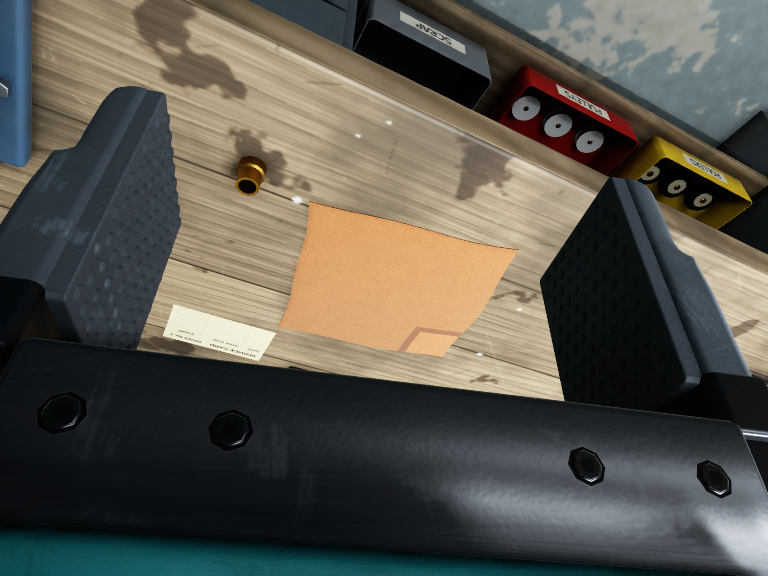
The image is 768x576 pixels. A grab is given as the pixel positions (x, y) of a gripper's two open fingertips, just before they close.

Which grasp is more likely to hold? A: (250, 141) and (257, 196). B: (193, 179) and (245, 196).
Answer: A

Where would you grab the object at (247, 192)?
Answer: [[224, 161], [277, 178]]

